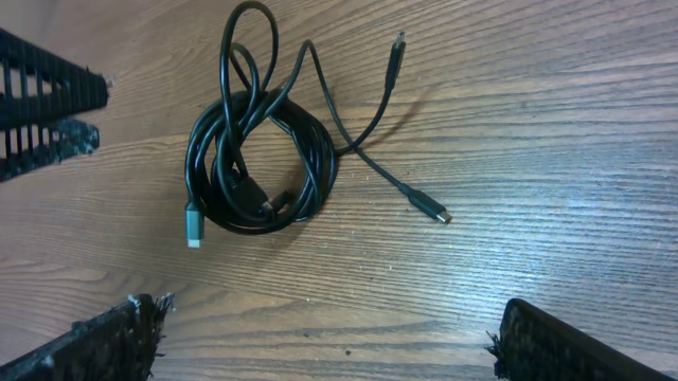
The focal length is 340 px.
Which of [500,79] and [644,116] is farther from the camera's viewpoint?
[500,79]

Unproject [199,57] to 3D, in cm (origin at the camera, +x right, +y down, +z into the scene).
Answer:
(-16.8, -16.1, 42.1)

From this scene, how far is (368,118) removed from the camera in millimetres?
280

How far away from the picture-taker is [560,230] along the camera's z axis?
7.71 inches

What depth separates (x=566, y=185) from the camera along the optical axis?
20.1 centimetres

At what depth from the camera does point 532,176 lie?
211 mm

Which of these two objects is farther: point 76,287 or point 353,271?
point 76,287

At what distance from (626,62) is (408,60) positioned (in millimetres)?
140

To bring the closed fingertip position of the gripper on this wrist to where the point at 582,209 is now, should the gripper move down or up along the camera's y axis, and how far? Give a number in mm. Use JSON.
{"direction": "up", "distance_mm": 23}

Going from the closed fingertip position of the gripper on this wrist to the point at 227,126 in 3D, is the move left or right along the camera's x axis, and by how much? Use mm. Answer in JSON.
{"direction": "left", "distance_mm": 67}

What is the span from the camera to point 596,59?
0.698ft

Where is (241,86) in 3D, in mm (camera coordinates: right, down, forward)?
(-102, -110, 367)

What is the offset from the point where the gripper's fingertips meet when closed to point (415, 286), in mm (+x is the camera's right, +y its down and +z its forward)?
(52, 29, 130)

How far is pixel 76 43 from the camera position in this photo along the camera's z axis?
24.73 inches

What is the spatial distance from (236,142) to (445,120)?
0.480 feet

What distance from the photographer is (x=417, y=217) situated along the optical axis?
0.237m

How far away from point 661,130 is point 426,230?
0.140m

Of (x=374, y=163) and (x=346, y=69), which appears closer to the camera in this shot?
(x=374, y=163)

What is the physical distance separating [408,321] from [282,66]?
0.263 meters

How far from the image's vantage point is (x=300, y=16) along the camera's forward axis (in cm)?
35.5

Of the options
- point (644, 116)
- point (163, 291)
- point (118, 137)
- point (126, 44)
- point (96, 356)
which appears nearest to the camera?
point (96, 356)

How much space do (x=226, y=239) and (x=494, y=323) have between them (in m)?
0.226

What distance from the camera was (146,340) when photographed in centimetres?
8.3

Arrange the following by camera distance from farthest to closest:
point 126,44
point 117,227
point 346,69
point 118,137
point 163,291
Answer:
point 126,44 > point 118,137 > point 117,227 > point 163,291 > point 346,69

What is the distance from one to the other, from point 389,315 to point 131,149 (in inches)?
15.09

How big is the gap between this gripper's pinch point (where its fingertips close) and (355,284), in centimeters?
15.3

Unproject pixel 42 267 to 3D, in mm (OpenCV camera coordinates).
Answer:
(-391, 105, 454)
